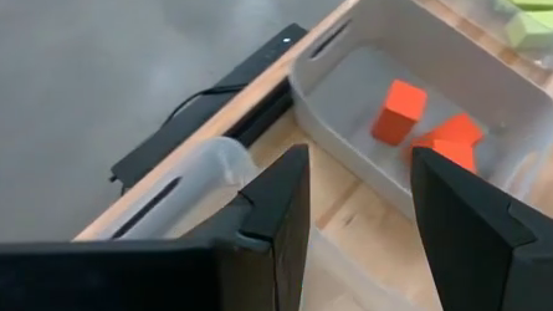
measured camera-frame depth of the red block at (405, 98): 13.0 in
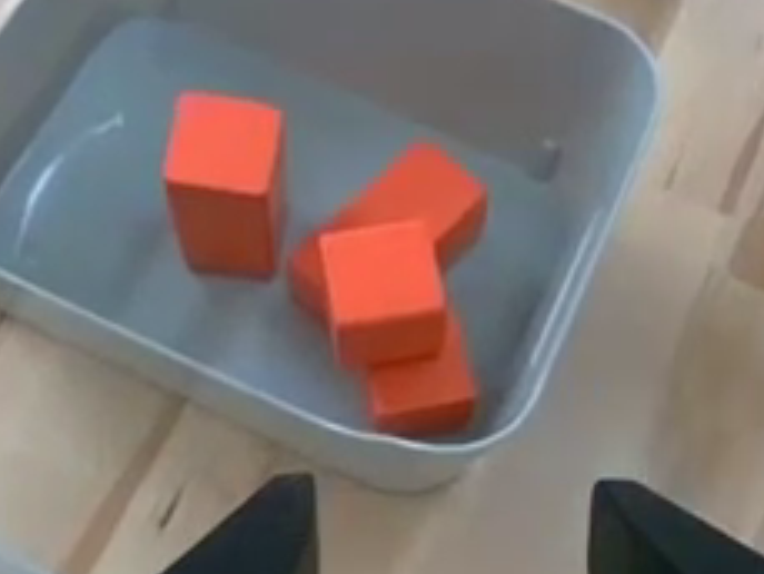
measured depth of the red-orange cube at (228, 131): 11.9 in
